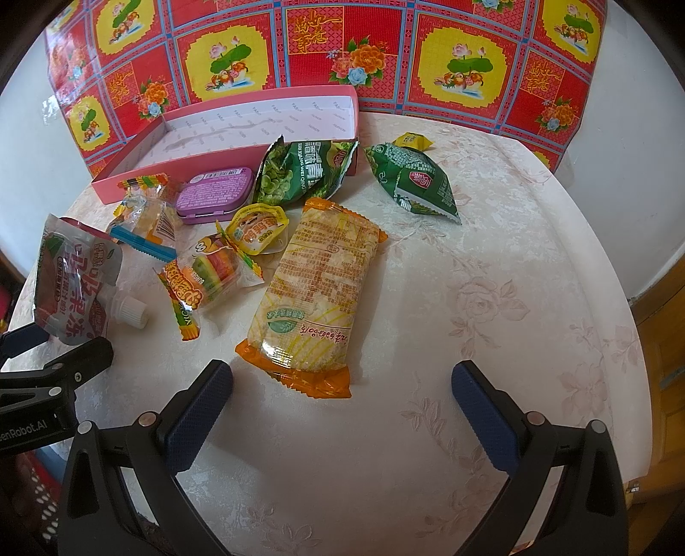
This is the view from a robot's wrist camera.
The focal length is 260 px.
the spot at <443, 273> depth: 14 cm
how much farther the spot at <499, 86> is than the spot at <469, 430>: 12 cm
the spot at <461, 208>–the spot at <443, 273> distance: 7 cm
